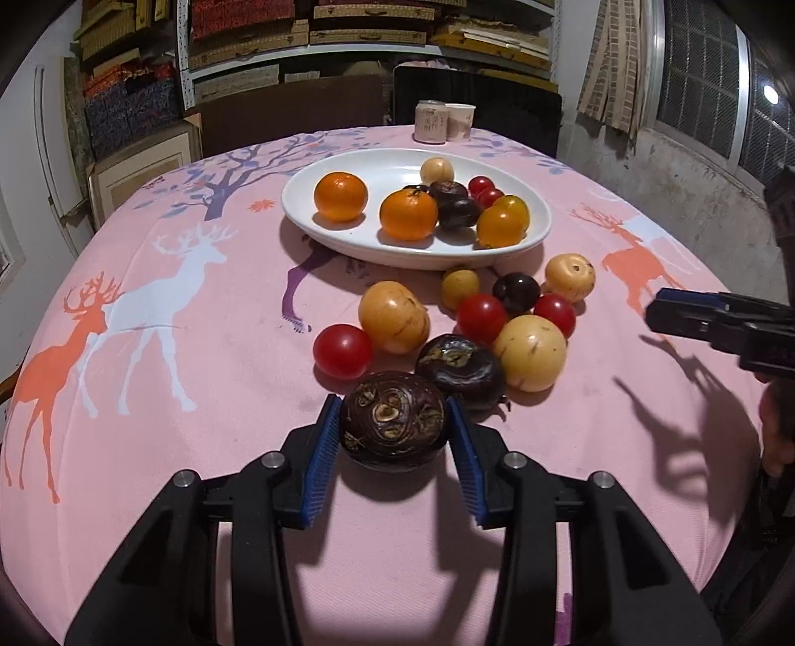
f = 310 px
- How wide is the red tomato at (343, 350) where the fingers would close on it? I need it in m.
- 0.030 meters
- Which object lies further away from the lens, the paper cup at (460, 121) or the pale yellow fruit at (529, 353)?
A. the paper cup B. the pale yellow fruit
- A.
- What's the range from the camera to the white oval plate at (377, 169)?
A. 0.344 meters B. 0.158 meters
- A.
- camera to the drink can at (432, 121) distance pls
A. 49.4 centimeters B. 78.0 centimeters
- A.
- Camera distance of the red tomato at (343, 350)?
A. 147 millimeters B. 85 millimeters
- A.
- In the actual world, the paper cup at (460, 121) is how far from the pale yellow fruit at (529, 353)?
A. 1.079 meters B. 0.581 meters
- B.
